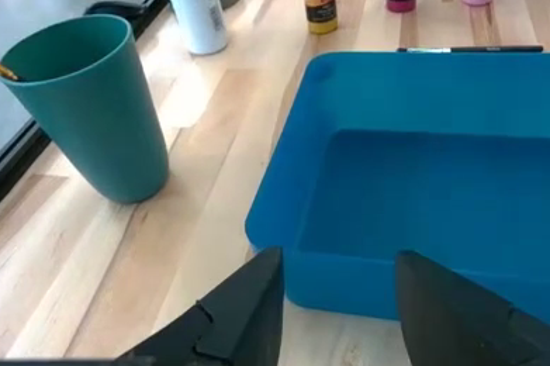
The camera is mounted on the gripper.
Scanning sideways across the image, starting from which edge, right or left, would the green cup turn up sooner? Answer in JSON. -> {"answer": "left"}
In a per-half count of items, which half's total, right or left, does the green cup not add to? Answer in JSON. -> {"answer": "right"}
